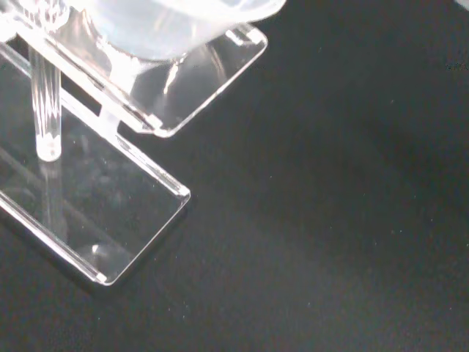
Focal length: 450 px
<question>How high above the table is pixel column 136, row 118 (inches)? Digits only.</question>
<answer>6.9</answer>
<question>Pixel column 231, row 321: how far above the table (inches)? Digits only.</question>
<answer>0.0</answer>
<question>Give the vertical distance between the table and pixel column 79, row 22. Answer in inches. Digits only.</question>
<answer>7.0</answer>
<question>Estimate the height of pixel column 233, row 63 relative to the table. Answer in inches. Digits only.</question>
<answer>7.0</answer>
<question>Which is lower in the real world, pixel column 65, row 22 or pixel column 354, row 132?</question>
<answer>pixel column 354, row 132</answer>
